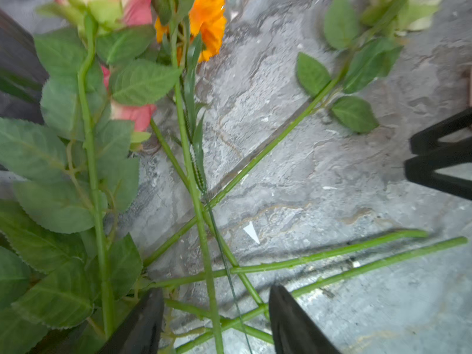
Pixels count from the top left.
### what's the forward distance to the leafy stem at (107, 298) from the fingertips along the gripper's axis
19mm.

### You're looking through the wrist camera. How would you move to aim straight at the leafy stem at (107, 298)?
Left 69mm / down 31mm.

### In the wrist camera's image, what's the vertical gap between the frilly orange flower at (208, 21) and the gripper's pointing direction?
Up 127mm.

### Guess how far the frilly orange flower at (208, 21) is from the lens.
174mm.

